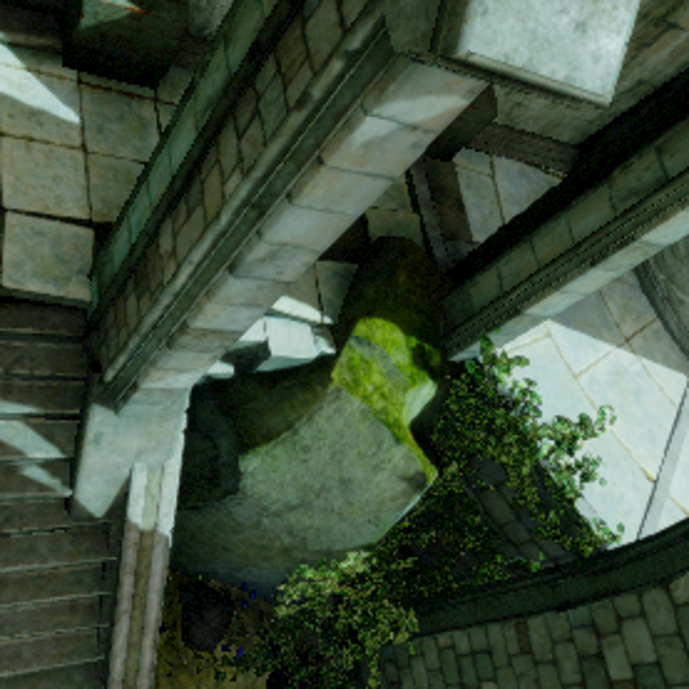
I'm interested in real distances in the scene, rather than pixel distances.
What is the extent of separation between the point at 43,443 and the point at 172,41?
4.15 meters

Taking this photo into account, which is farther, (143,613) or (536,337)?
(536,337)

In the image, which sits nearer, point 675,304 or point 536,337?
point 536,337

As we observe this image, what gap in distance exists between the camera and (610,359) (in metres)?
11.1

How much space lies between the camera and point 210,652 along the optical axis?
9.90 metres

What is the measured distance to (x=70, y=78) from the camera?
819 cm

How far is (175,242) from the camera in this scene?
18.8ft

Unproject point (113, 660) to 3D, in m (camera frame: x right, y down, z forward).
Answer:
(-2.44, 3.36, 8.13)

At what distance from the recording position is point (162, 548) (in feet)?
26.8

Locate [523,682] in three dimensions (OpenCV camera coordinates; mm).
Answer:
(1827, 3480, 7879)

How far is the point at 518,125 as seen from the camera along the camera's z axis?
11.6 m

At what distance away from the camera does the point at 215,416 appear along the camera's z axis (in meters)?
9.23

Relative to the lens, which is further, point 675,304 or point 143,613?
point 675,304

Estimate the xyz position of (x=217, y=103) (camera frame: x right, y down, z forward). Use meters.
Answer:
(-0.77, -1.44, 4.97)

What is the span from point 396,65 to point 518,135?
326 inches

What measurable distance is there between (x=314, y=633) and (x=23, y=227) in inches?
261

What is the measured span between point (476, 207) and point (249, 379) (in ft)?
13.3

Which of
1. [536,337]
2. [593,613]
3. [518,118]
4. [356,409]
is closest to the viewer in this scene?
[593,613]

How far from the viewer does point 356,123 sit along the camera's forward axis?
13.6 feet

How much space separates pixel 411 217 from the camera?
9.83m

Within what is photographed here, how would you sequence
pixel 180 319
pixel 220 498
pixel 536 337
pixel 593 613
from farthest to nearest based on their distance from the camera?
pixel 536 337 → pixel 220 498 → pixel 593 613 → pixel 180 319

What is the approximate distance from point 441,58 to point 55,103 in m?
5.79

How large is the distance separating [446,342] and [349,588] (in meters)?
3.56
